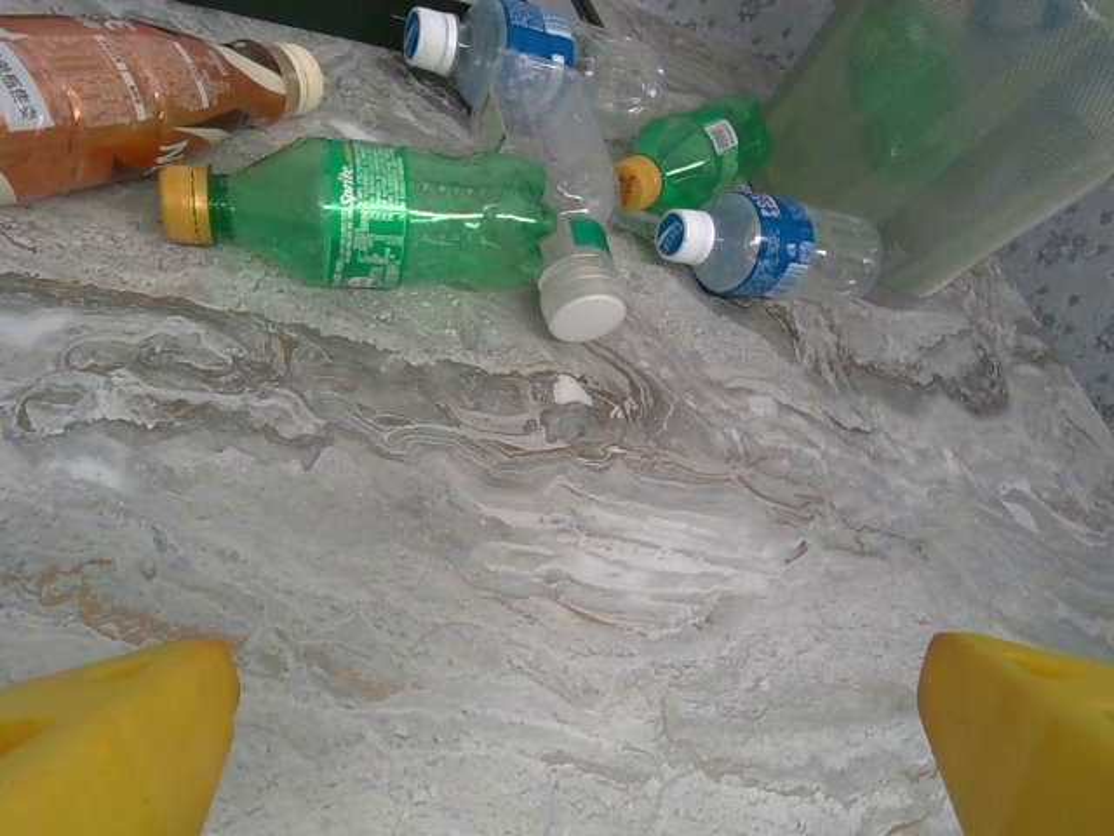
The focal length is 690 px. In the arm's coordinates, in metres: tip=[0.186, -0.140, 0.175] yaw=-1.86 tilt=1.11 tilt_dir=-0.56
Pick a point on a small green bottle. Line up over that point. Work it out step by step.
Small green bottle: pixel (697, 154)
Spot straight below the gripper: (335, 790)
Gap right in the image ≈ 0.140 m
Gap up in the image ≈ 0.343 m
Image right, in the arm's axes = (cos(yaw), sin(yaw)) = (cos(-1.86), sin(-1.86)) = (-0.285, -0.958)
Image up, in the arm's axes = (-sin(yaw), cos(yaw)) = (0.958, -0.285)
Move = gap right × image right + gap up × image up = 0.140 × (-0.285, -0.958) + 0.343 × (0.958, -0.285) = (0.289, -0.232) m
Target = tip + move = (0.186, -0.140) + (0.289, -0.232) = (0.475, -0.372) m
Distance to move = √(0.289² + (-0.232)²) = 0.371 m
Already lined up (within 0.02 m)? 0.371 ≥ 0.02, so no
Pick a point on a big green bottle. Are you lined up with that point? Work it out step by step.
Big green bottle: pixel (401, 213)
Spot straight below the gripper: (335, 790)
Gap right in the image ≈ -0.022 m (measured in the arm's xy plane; from this camera angle, the point appears right of the landing spot)
Gap up in the image ≈ 0.201 m
Image right, in the arm's axes = (cos(yaw), sin(yaw)) = (cos(-1.86), sin(-1.86)) = (-0.285, -0.958)
Image up, in the arm's axes = (-sin(yaw), cos(yaw)) = (0.958, -0.285)
Move = gap right × image right + gap up × image up = -0.022 × (-0.285, -0.958) + 0.201 × (0.958, -0.285) = (0.199, -0.036) m
Target = tip + move = (0.186, -0.140) + (0.199, -0.036) = (0.385, -0.176) m
Distance to move = √(0.199² + (-0.036)²) = 0.202 m
Lined up (within 0.02 m)? 0.202 ≥ 0.02, so no
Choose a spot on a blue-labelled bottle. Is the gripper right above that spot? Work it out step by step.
Blue-labelled bottle: pixel (766, 244)
Spot straight below the gripper: (335, 790)
Gap right in the image ≈ 0.181 m
Gap up in the image ≈ 0.283 m
Image right, in the arm's axes = (cos(yaw), sin(yaw)) = (cos(-1.86), sin(-1.86)) = (-0.285, -0.958)
Image up, in the arm's axes = (-sin(yaw), cos(yaw)) = (0.958, -0.285)
Move = gap right × image right + gap up × image up = 0.181 × (-0.285, -0.958) + 0.283 × (0.958, -0.285) = (0.220, -0.254) m
Target = tip + move = (0.186, -0.140) + (0.220, -0.254) = (0.406, -0.394) m
Distance to move = √(0.220² + (-0.254)²) = 0.336 m
Lined up (within 0.02 m)? 0.336 ≥ 0.02, so no
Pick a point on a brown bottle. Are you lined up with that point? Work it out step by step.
Brown bottle: pixel (122, 96)
Spot straight below the gripper: (335, 790)
Gap right in the image ≈ -0.126 m
Gap up in the image ≈ 0.210 m
Image right, in the arm's axes = (cos(yaw), sin(yaw)) = (cos(-1.86), sin(-1.86)) = (-0.285, -0.958)
Image up, in the arm's axes = (-sin(yaw), cos(yaw)) = (0.958, -0.285)
Move = gap right × image right + gap up × image up = -0.126 × (-0.285, -0.958) + 0.210 × (0.958, -0.285) = (0.237, 0.061) m
Target = tip + move = (0.186, -0.140) + (0.237, 0.061) = (0.423, -0.079) m
Distance to move = √(0.237² + 0.061²) = 0.245 m
Lined up (within 0.02 m)? 0.245 ≥ 0.02, so no
